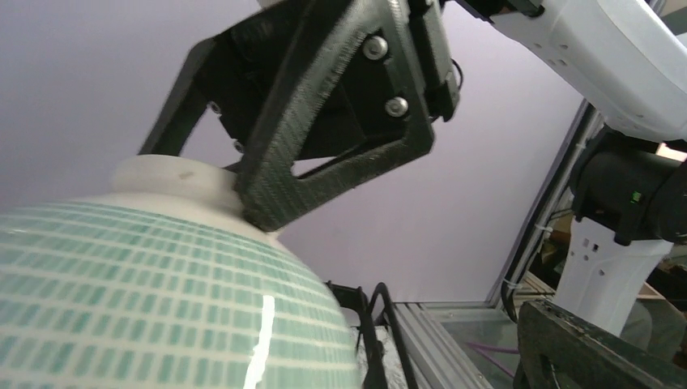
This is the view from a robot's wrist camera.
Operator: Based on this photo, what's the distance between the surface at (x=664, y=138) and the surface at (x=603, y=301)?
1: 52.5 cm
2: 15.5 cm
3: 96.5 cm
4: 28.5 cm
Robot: 2
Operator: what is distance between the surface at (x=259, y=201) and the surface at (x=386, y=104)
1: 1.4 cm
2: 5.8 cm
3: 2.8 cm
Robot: 2
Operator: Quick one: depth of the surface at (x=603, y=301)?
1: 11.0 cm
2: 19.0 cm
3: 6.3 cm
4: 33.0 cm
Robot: 4
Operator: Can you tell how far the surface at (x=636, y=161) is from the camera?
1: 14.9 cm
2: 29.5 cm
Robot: 2
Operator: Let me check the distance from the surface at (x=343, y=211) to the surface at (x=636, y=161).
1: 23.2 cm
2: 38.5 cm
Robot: 2
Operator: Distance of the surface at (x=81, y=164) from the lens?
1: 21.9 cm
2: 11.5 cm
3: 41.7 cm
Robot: 3
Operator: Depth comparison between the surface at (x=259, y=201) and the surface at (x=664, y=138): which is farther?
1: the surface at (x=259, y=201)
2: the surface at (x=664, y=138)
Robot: 2
